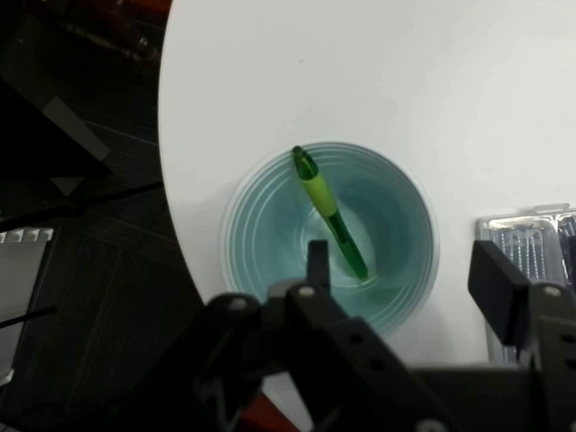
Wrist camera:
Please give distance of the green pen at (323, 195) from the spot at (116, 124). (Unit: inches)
40.3 inches
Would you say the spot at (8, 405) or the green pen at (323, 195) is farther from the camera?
The spot at (8, 405)
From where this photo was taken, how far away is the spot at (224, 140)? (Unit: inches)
12.7 inches
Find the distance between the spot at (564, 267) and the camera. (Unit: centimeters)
26.0 centimeters
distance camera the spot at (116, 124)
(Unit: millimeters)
1109 millimeters
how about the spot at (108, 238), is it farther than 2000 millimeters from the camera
No
